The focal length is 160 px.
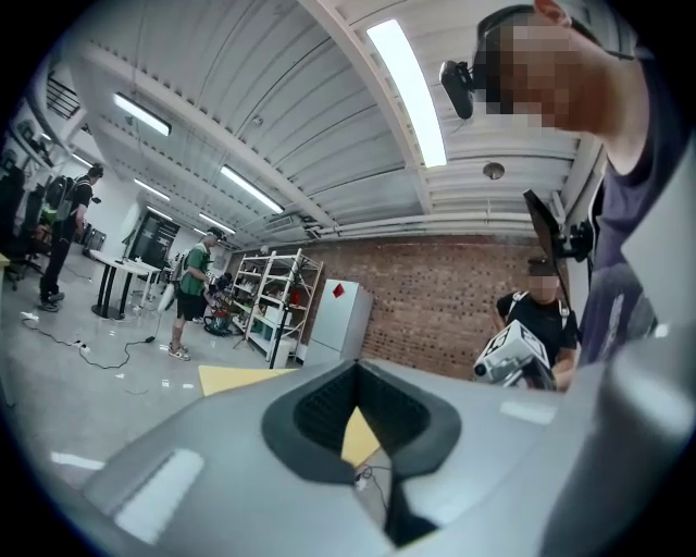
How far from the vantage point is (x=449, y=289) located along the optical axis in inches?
75.35

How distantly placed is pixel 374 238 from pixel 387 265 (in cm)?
62.4

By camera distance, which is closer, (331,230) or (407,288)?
(407,288)

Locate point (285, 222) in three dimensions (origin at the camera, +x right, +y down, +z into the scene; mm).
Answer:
(-1422, -1198, 3262)

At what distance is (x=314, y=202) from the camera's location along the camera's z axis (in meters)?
2.867

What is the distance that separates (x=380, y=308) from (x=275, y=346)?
155.2cm

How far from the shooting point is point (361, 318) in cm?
213.6

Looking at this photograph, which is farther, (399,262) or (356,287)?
(399,262)

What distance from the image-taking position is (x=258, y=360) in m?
2.207

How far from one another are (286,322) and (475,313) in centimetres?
288.3

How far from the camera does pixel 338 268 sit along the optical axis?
307.1cm

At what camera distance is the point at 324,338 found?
6.420ft

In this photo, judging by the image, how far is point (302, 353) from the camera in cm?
277.9

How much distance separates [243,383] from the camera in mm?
508

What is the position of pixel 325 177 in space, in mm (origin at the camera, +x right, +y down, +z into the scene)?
(-393, -1502, 2206)

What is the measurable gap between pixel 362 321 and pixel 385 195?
6.193ft

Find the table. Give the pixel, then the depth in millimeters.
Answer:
[235,379], 511 millimeters

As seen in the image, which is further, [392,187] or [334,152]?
[392,187]
